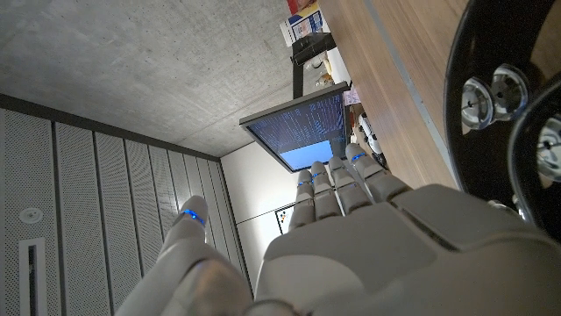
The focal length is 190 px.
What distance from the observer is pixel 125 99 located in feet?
4.307

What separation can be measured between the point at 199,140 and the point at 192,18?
4.069 feet

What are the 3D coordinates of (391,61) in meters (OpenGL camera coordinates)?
(0.167, 0.147, -0.294)

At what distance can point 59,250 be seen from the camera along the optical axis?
3.302 feet

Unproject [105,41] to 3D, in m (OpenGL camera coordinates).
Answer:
(-0.870, 0.573, -0.961)

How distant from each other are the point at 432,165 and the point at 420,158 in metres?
0.032

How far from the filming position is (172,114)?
1.586m

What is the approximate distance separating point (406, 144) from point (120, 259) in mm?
1639

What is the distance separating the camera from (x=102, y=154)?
1.364 meters

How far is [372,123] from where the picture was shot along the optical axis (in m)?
0.497

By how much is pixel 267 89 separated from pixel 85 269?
1.608 metres

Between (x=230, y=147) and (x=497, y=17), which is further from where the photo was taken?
(x=230, y=147)

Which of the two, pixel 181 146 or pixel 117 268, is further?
pixel 181 146

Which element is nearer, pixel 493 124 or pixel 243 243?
pixel 493 124

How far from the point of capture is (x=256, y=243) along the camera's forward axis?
2.315 m

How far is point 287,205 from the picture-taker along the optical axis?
7.467 ft

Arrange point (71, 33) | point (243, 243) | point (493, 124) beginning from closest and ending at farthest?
point (493, 124)
point (71, 33)
point (243, 243)

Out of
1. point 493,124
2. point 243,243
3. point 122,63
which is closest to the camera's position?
point 493,124

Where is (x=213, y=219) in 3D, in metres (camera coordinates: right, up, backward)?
(-0.747, -0.516, -2.134)

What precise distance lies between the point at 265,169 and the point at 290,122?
1.754 m

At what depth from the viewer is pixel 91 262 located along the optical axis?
1.107 metres

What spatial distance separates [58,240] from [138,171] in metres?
0.628

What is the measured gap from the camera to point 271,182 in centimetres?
238.3
